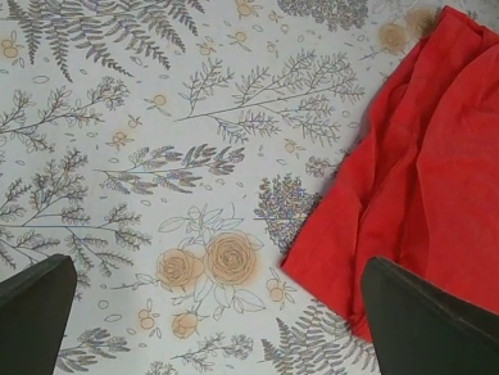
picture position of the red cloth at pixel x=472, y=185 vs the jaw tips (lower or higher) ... higher
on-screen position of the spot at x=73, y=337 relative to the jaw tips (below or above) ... below
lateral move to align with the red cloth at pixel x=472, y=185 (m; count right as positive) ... 0.212
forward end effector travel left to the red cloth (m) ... 0.201
